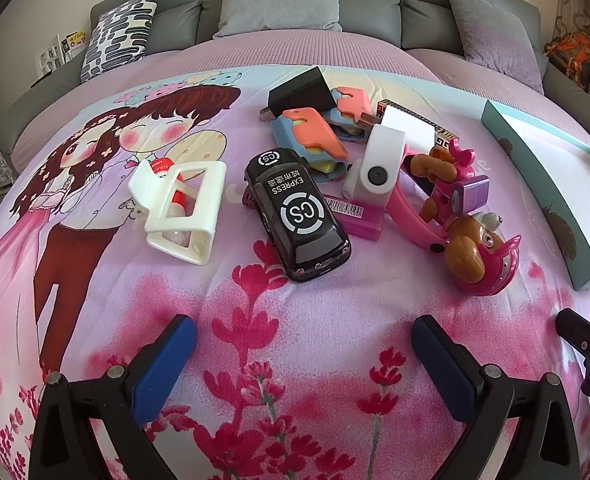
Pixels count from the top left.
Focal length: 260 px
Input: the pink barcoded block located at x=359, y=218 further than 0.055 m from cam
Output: Yes
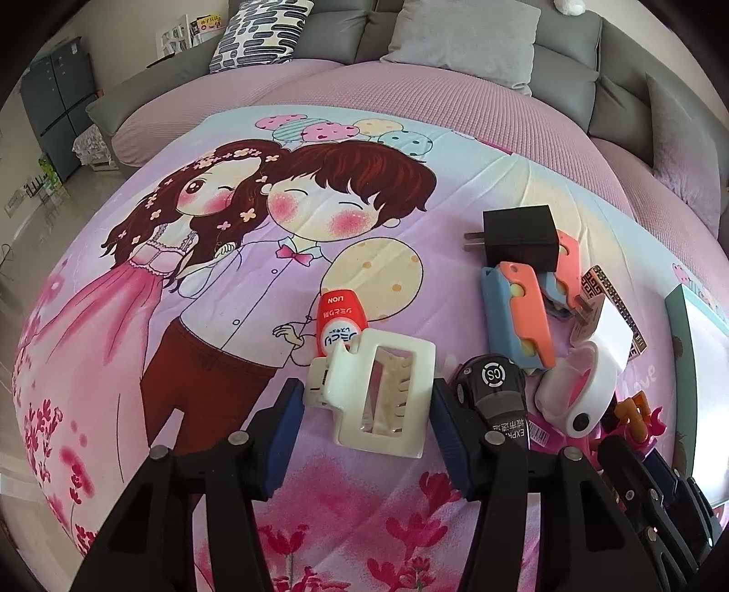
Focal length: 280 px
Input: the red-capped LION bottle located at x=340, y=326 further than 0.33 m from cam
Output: No
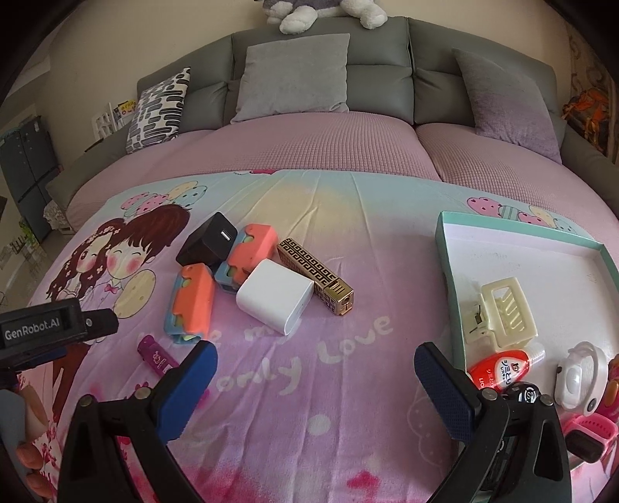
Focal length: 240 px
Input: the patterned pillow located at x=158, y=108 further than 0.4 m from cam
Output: Yes
